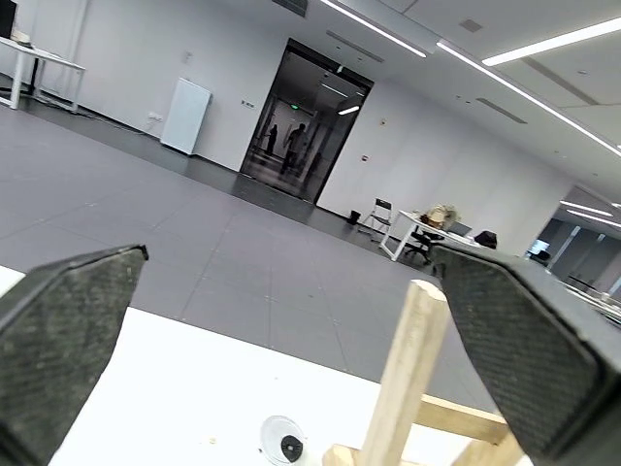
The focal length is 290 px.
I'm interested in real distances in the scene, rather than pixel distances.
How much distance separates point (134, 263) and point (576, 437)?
108 mm

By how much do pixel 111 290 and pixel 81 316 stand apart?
1.2 cm

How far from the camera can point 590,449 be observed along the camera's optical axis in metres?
0.047

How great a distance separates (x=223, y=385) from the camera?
35.8cm

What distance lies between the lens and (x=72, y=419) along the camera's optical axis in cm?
6.4

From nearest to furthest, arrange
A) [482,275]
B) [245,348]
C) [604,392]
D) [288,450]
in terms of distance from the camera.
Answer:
1. [604,392]
2. [482,275]
3. [288,450]
4. [245,348]

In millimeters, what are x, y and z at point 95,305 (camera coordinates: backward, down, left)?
(-72, 16, 50)

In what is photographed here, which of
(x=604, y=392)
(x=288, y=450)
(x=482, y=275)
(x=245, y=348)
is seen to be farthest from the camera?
(x=245, y=348)

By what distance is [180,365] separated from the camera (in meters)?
0.358

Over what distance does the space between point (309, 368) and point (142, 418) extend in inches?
9.11

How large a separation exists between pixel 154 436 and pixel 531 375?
327mm

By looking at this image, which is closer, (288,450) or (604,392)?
(604,392)

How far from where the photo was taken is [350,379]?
46.6 centimetres

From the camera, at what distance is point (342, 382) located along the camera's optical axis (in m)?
0.448

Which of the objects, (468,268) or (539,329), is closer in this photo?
(539,329)

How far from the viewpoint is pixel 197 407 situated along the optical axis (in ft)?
1.049

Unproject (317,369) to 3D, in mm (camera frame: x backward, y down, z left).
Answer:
(-453, 198, -22)

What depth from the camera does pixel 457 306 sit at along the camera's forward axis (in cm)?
8.2

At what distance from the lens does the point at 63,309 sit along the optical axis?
61mm

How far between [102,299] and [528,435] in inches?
3.92

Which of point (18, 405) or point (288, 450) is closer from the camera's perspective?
point (18, 405)

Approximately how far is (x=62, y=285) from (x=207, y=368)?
0.350m

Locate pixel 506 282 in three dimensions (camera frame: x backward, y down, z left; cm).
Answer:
(-6.3, 0.9, -4.4)
